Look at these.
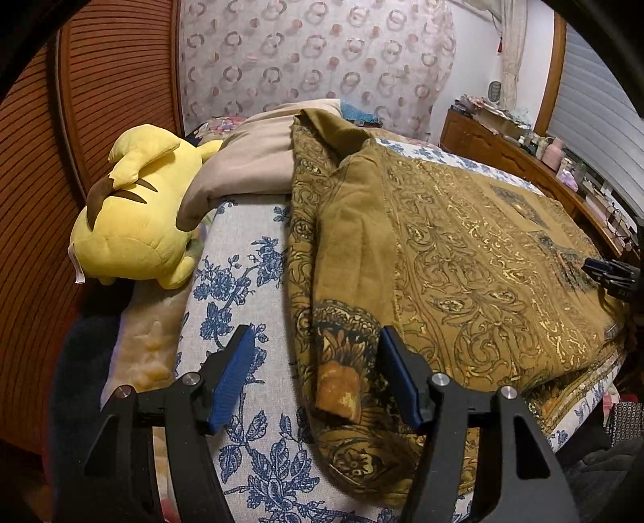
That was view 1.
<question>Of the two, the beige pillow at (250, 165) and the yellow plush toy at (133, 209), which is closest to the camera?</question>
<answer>the beige pillow</answer>
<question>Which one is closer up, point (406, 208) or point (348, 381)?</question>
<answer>point (348, 381)</answer>
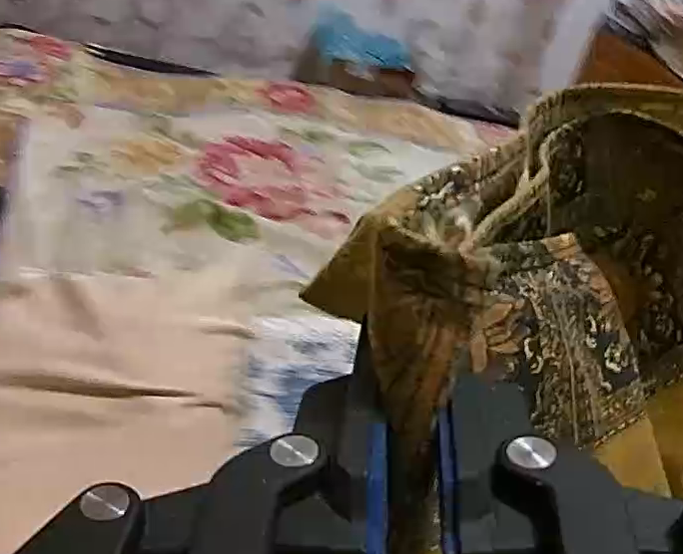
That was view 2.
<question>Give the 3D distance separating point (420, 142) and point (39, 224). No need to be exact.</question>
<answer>81cm</answer>
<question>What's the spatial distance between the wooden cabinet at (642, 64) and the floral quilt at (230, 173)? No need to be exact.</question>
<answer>147cm</answer>
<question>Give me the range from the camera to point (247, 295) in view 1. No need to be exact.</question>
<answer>15cm</answer>
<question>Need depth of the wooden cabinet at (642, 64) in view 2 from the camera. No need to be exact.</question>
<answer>176cm</answer>
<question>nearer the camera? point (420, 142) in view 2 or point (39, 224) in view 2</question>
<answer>point (39, 224) in view 2</answer>
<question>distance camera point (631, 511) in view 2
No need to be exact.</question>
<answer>8cm</answer>
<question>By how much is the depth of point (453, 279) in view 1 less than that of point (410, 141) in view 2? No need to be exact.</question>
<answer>113cm</answer>
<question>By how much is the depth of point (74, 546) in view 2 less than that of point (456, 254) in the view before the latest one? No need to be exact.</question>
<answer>10cm</answer>
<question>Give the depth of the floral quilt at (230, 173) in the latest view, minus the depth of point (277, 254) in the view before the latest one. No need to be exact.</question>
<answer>85cm</answer>
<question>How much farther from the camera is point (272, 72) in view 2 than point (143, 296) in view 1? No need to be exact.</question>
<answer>153cm</answer>
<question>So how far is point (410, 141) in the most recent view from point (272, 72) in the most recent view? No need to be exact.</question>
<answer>83cm</answer>
